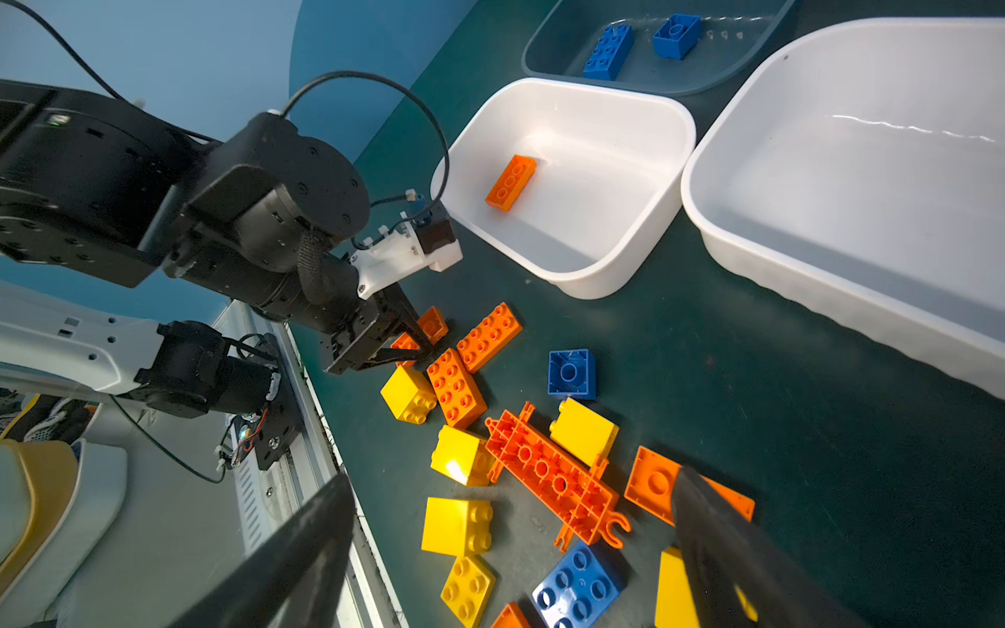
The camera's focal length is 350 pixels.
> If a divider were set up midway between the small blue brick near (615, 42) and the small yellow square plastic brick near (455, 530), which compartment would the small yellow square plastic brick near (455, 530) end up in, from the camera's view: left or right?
left
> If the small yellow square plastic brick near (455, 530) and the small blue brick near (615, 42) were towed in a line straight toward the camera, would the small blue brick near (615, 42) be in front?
no
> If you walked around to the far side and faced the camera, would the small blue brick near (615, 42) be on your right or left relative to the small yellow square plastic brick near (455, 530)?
left
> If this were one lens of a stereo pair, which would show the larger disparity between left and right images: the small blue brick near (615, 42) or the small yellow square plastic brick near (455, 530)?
the small yellow square plastic brick
